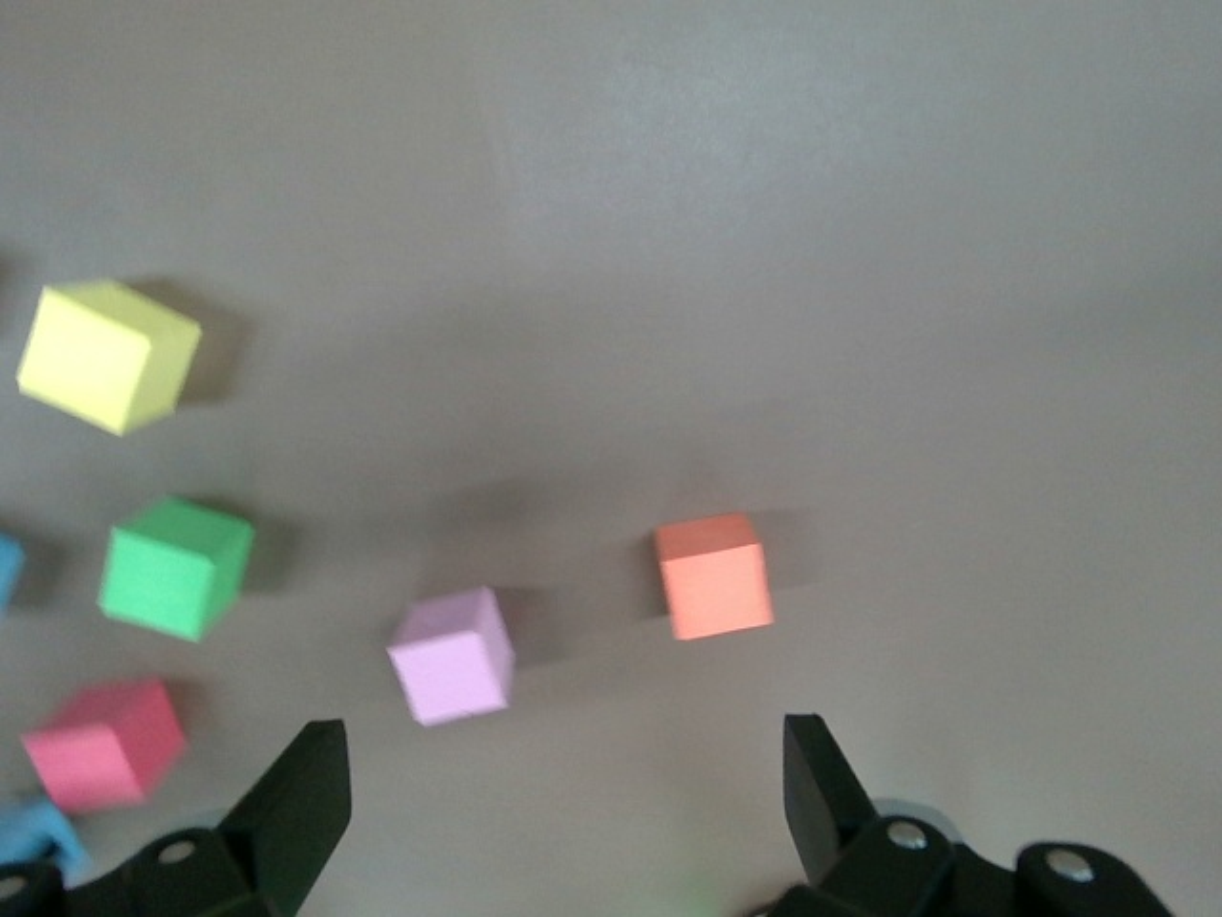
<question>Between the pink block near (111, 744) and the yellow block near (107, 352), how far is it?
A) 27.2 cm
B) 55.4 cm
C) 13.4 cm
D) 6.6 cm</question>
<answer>A) 27.2 cm</answer>
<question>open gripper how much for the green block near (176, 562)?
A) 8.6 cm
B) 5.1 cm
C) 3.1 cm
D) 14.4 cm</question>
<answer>A) 8.6 cm</answer>
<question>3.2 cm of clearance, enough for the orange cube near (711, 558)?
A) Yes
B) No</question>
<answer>B) No</answer>
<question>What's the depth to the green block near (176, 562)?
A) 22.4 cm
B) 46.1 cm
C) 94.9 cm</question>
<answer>B) 46.1 cm</answer>
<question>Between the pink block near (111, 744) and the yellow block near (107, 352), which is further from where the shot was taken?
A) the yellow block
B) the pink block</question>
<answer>B) the pink block</answer>
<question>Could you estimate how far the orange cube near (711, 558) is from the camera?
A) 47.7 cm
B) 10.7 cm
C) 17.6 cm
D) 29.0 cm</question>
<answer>A) 47.7 cm</answer>
